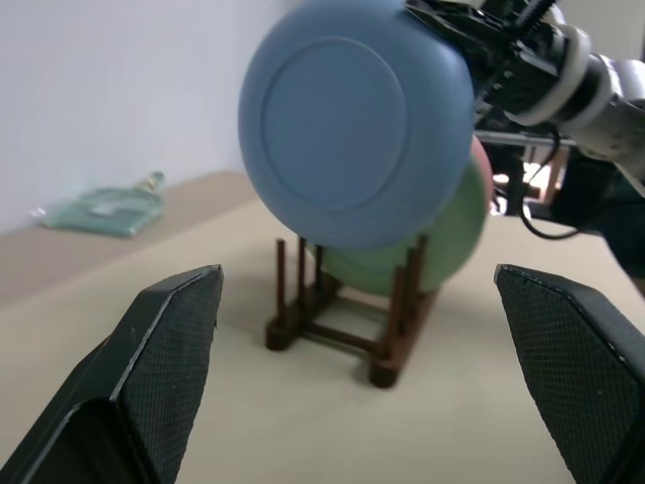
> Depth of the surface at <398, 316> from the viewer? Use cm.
I'd say 31.9 centimetres.
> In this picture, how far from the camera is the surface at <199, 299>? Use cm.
Its depth is about 8.6 centimetres.
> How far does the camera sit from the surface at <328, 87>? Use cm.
The surface at <328, 87> sits about 23.6 centimetres away.
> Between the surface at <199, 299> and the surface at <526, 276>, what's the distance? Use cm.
Just about 7.2 centimetres.
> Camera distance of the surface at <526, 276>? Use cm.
The depth is 8.7 centimetres.
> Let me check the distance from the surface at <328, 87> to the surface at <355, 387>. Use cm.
About 21.6 centimetres.
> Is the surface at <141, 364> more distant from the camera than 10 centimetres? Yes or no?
no
